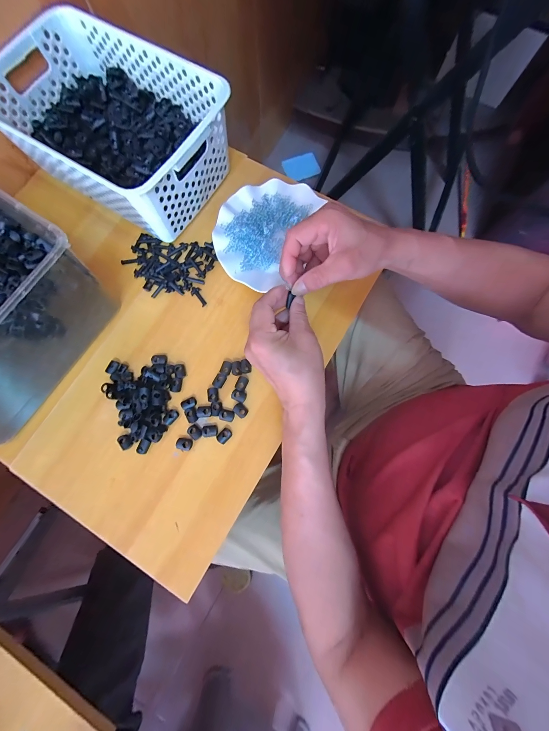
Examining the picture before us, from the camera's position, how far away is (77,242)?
0.420 meters

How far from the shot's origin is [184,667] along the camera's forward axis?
32.22 inches

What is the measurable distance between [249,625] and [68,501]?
3.808 ft

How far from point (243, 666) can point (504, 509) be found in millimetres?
1236

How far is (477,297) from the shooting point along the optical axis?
0.332 meters

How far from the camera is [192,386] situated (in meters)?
0.372

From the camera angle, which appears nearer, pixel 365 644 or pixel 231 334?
pixel 365 644

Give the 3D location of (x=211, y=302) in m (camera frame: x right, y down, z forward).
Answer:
(-0.097, -0.097, 0.398)

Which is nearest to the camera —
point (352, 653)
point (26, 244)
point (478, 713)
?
point (478, 713)

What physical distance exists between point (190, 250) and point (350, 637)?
49.6 centimetres

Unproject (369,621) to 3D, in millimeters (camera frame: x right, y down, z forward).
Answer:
(83, 225, 228)

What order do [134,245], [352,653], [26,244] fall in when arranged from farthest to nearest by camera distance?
[134,245]
[26,244]
[352,653]

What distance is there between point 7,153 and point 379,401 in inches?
28.38

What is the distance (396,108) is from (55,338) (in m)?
1.181

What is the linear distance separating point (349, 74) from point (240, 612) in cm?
212.0

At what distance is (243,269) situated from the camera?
0.387 m

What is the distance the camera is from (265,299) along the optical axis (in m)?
0.272

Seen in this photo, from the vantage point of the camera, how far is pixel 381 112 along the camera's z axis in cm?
103.2

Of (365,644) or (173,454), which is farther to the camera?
(173,454)

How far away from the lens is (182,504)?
345mm

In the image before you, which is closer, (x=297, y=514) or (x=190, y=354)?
(x=297, y=514)

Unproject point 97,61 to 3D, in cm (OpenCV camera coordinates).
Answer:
(-27.3, -46.9, 40.2)

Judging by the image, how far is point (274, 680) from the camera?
0.959m
